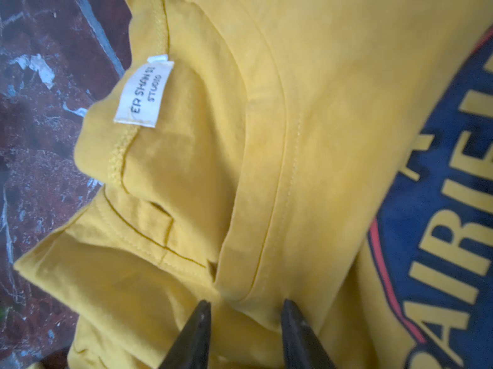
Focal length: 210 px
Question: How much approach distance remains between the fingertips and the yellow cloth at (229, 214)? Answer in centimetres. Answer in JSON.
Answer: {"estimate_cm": 2.6}

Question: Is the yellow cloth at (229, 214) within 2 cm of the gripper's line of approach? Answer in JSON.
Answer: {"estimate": false}

